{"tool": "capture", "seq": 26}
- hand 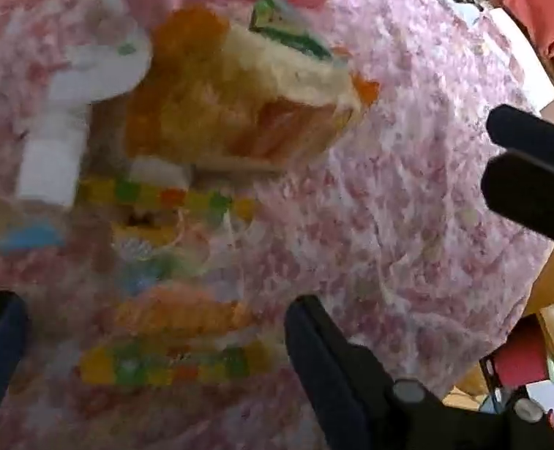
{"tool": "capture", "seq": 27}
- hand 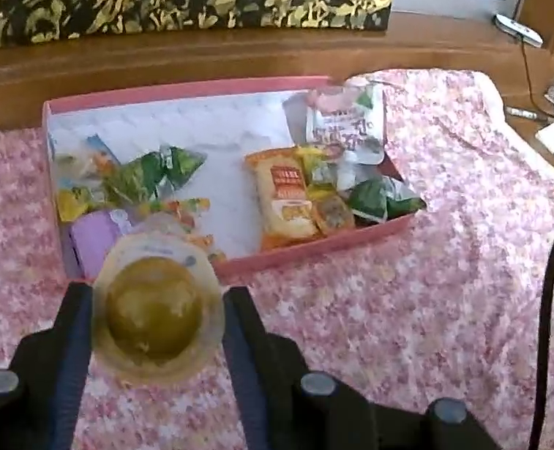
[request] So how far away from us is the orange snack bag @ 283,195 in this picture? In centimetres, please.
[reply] 34.2 centimetres
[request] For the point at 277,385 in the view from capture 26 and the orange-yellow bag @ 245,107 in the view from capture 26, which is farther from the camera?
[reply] the point at 277,385 in the view from capture 26
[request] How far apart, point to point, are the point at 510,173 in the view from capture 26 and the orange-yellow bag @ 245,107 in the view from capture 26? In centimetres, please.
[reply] 7.9 centimetres
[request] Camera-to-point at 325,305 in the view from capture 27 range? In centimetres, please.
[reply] 31.3 centimetres
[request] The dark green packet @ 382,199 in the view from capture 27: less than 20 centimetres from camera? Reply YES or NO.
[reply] NO
